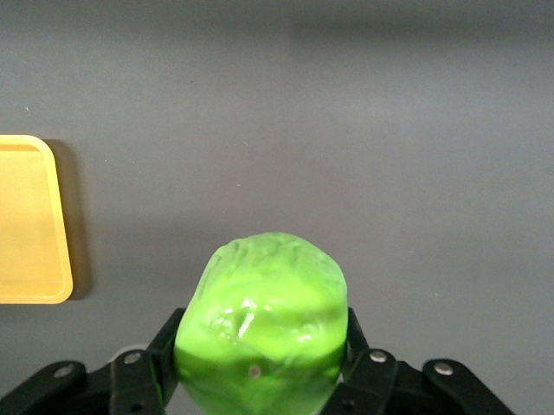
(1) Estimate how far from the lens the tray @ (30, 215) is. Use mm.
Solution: approximately 529 mm
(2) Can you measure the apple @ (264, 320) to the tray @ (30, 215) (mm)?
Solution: approximately 574 mm
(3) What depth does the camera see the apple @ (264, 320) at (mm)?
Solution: approximately 110 mm
